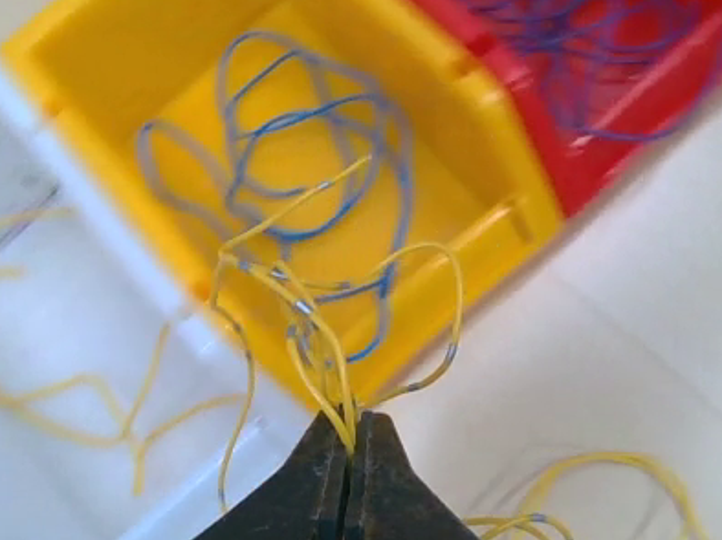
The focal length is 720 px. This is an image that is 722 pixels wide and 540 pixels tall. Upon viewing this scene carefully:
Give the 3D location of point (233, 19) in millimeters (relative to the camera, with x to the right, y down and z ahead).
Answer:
(-56, -109, 329)

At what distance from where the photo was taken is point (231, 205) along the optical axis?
0.32 m

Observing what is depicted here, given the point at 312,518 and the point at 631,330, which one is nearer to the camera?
the point at 312,518

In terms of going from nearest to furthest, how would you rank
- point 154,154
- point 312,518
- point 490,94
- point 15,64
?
point 312,518
point 490,94
point 15,64
point 154,154

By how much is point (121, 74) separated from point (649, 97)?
8.19 inches

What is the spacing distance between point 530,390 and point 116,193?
17.6 cm

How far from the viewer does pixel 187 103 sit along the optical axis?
33.9 cm

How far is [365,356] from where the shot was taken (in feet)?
0.84

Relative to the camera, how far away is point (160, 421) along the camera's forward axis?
1.014 feet

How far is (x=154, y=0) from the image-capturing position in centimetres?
29.0

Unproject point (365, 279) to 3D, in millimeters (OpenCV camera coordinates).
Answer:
(2, 4, 305)

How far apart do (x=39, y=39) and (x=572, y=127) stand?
0.638 ft

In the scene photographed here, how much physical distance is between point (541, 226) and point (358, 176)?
0.291 feet

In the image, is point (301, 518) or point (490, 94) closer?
point (301, 518)

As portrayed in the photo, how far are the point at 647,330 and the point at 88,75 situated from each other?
9.70 inches

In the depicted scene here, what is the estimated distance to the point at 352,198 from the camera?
12.38 inches

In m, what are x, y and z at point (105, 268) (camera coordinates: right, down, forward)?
(-0.115, 0.000, 0.329)

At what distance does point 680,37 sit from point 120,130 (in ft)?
0.81

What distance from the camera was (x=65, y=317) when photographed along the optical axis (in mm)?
326

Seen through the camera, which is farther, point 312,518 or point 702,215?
point 702,215

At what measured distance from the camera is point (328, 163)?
0.32m

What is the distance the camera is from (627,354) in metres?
0.29

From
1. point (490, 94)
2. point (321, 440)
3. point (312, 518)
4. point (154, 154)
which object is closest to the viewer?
point (312, 518)
